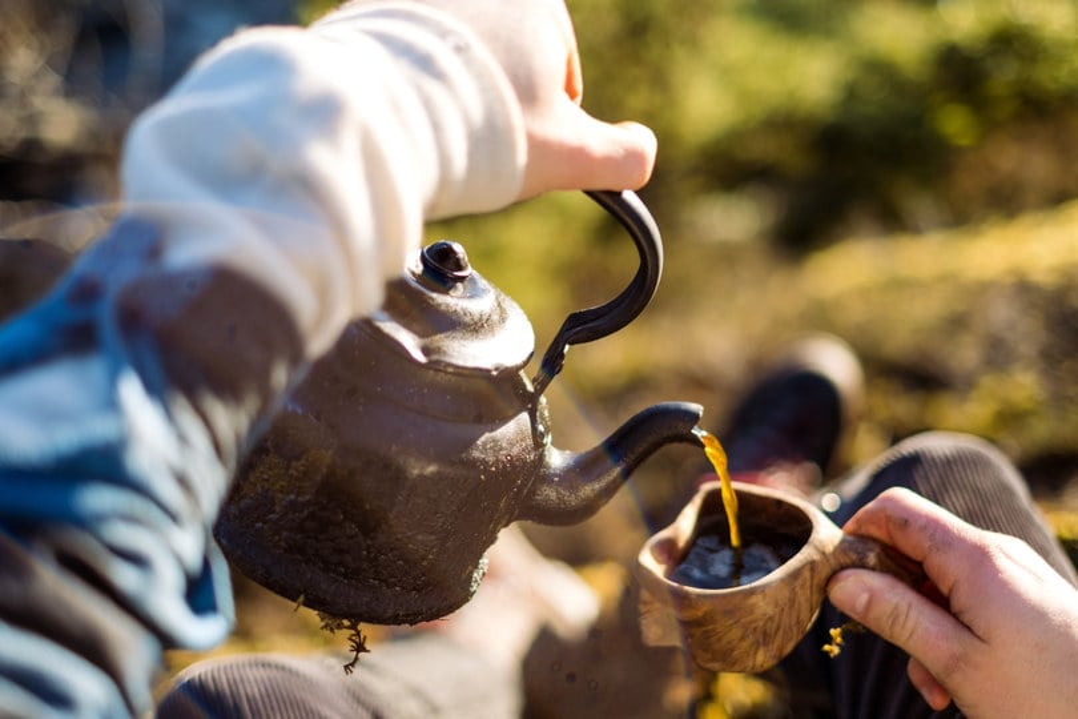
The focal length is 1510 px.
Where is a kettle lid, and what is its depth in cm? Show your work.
Pixel: (453, 314)
Opposite edges: (390, 282), (531, 354)
Span in pixels = √((531 - 390)² + (354 - 282)²) = 158 px
True span ≈ 6.4 cm
Depth = focal length × true span / span in pixels = 1510 × 6.4 / 158 = 61.2 cm
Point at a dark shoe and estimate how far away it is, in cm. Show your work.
Pixel: (796, 416)
Opposite edges: (748, 479), (848, 346)
Span in pixels = √((848 - 748)² + (479 - 346)²) = 166 px
True span ≈ 14.6 cm
Depth = focal length × true span / span in pixels = 1510 × 14.6 / 166 = 132.8 cm
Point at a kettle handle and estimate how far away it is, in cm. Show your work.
Pixel: (626, 300)
Opposite edges: (540, 393), (650, 212)
Span in pixels = √((650 - 540)² + (393 - 212)²) = 212 px
True span ≈ 8.9 cm
Depth = focal length × true span / span in pixels = 1510 × 8.9 / 212 = 63.4 cm
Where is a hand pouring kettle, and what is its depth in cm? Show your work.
Pixel: (431, 444)
Opposite edges: (248, 575), (659, 272)
Span in pixels = √((659 - 248)² + (575 - 272)²) = 511 px
True span ≈ 20.5 cm
Depth = focal length × true span / span in pixels = 1510 × 20.5 / 511 = 60.6 cm
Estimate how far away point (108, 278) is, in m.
0.504
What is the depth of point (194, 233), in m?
0.497
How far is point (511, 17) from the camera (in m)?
0.566
